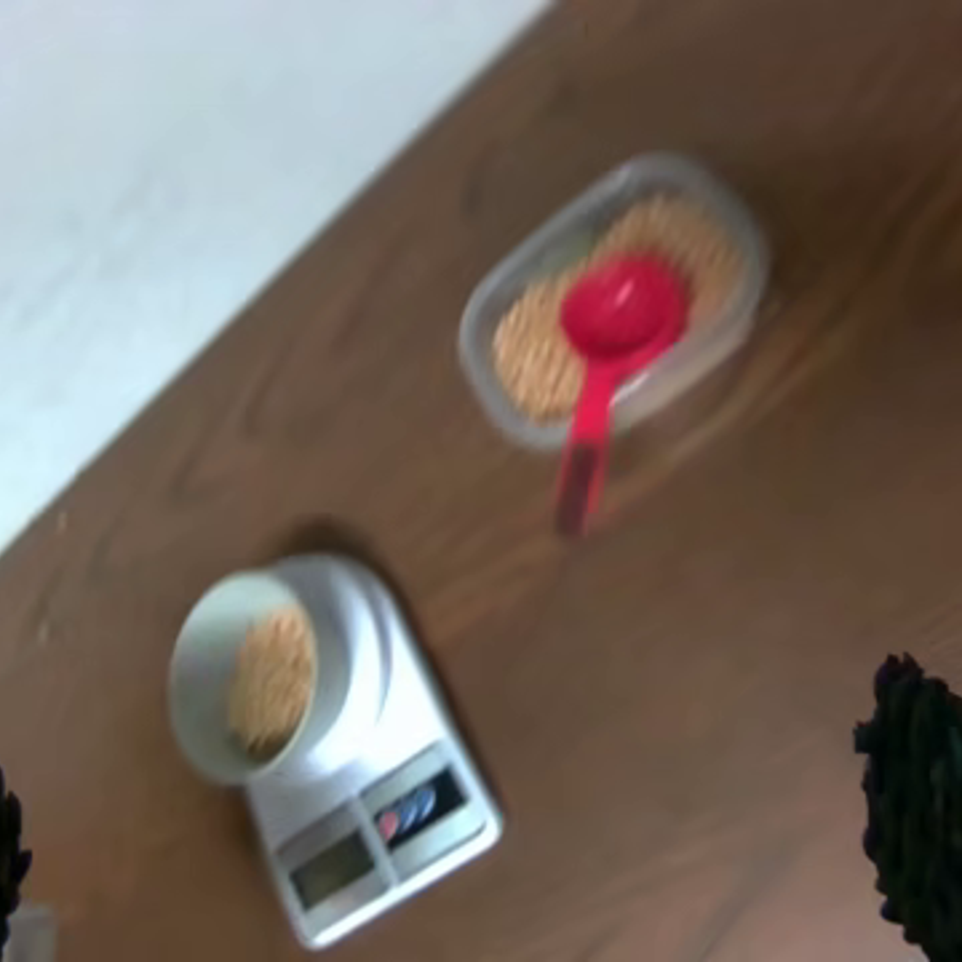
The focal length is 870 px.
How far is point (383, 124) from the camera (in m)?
0.643
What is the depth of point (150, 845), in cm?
63.3
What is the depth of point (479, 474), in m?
0.556
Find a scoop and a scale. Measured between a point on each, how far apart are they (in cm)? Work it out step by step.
Scoop: pixel (626, 297), depth ≈ 45.8 cm
Scale: pixel (372, 803), depth ≈ 51.4 cm
Gap across the image ≈ 31.9 cm
Depth gap = 51.4 - 45.8 = 5.6 cm
Distance = √(gap across the image² + depth gap²) = √(31.9² + 5.6²) = 32.4 cm
